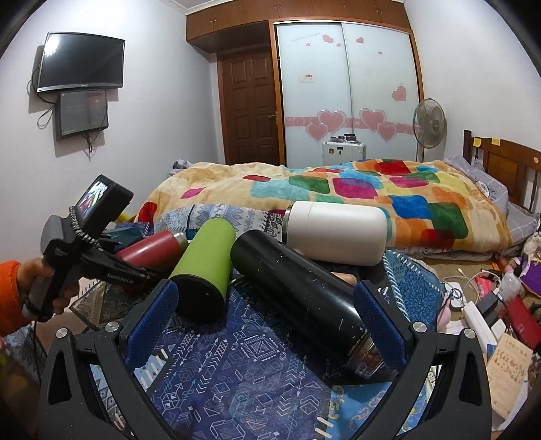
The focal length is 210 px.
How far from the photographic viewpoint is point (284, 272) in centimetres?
18.7

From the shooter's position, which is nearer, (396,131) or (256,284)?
(256,284)

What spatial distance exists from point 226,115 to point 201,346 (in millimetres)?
2922

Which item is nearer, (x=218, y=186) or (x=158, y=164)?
(x=218, y=186)

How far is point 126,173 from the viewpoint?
129.2 centimetres

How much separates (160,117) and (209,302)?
1.965 m

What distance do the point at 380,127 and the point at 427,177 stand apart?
1.296m

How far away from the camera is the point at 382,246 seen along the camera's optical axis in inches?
9.05

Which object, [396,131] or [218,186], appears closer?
[218,186]

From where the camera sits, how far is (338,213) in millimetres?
255

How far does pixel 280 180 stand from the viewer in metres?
0.704

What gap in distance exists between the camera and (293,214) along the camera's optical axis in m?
0.273

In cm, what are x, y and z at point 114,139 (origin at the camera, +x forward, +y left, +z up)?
(112.4, 107.2, 60.7)

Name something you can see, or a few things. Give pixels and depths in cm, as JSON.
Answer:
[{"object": "green cup", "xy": [206, 267], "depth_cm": 20.1}, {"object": "black cup", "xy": [304, 294], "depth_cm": 16.1}, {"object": "colourful blanket", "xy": [338, 193], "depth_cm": 65.6}]

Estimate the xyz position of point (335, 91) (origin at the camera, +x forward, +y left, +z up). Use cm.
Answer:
(164.6, -68.9, 129.0)

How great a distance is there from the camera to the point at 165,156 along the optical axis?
1.722 metres

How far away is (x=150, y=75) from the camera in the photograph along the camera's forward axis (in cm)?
130.3

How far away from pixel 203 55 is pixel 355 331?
3.127 m
